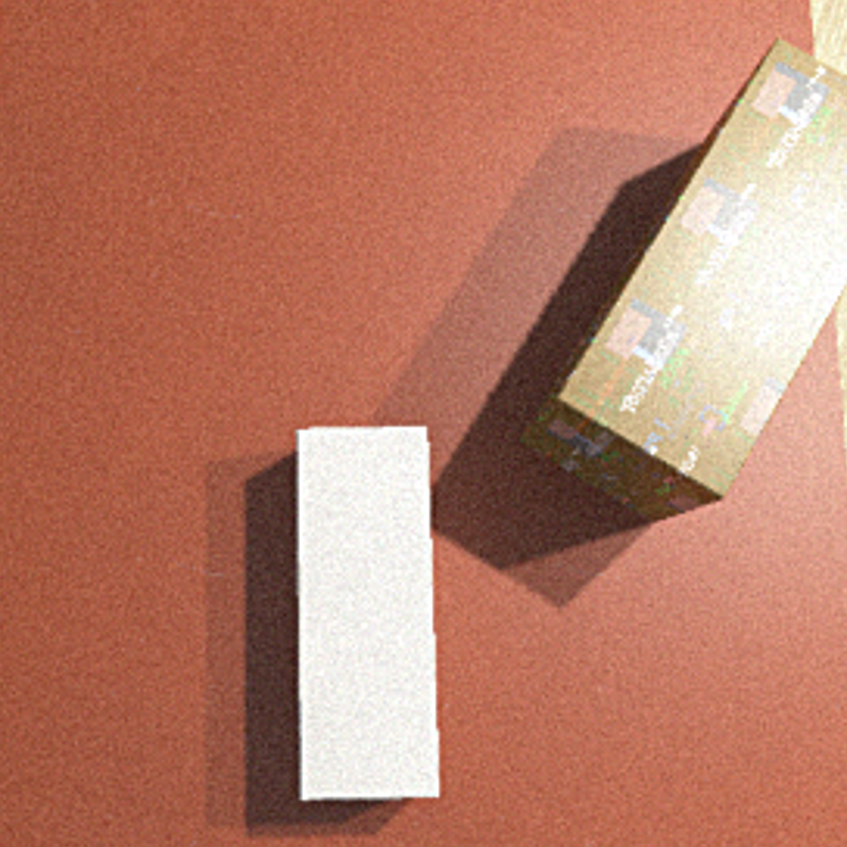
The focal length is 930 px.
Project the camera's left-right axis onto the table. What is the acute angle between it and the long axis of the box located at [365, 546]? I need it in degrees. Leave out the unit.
88
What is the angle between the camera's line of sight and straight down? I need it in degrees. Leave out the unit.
13
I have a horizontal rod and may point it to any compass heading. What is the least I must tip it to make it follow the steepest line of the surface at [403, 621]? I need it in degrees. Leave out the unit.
0
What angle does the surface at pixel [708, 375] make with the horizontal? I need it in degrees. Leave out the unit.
0
